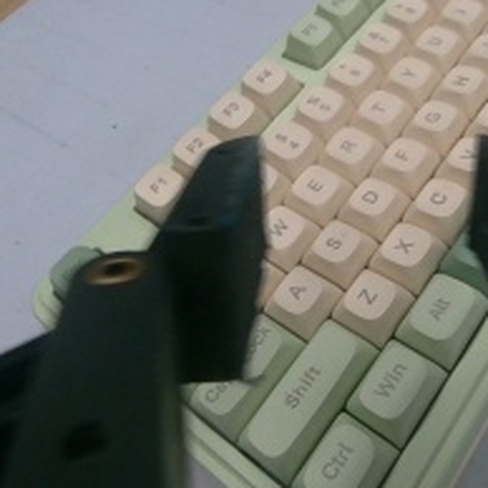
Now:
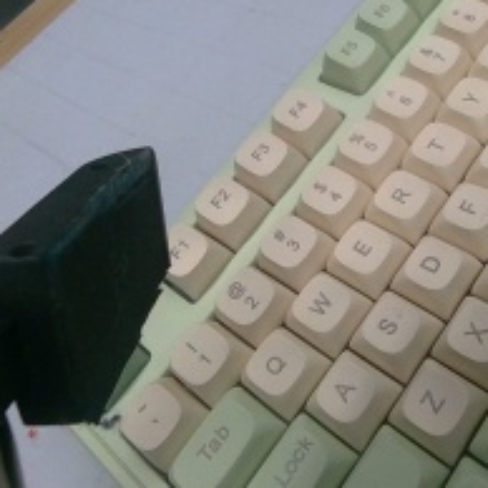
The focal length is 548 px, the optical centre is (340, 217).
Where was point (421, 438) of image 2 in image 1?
[357, 326]
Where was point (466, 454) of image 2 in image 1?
[393, 338]
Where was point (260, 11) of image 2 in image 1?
[228, 3]
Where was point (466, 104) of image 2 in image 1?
[404, 77]
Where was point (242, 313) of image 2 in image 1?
hidden
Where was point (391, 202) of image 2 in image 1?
[339, 151]
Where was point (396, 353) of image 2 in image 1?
[339, 262]
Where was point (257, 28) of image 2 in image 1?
[226, 18]
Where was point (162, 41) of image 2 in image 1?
[135, 25]
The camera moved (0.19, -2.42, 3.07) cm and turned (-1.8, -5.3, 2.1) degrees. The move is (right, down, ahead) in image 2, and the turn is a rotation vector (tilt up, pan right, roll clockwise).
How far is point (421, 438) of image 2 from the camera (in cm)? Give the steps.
Match in image 1: (357, 326)
Lens distortion: small
Corrected for the turn = (357, 326) rotated by (1.8, 5.3, -2.1) degrees = (411, 307)
Disparity in y = 307 - 438 = -131 px
Pixels from centre = 307 - 217 = 90 px
Depth = (focal length × move down - pixels from centre × move ahead) / disparity = (548 × (-2.42) - 90 × 3.07) / (-131) = (-1326.16 - 276.3) / (-131) = -1602.46 / (-131) = 12.2 cm
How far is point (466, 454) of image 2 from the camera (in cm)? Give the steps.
Match in image 1: (393, 338)
Lens distortion: small
Corrected for the turn = (393, 338) rotated by (1.8, 5.3, -2.1) degrees = (448, 319)
Disparity in y = 319 - 454 = -135 px
Pixels from centre = 319 - 217 = 102 px
Depth = (focal length × move down - pixels from centre × move ahead) / disparity = (548 × (-2.42) - 102 × 3.07) / (-135) = (-1326.16 - 313.14) / (-135) = -1639.3 / (-135) = 12.1 cm
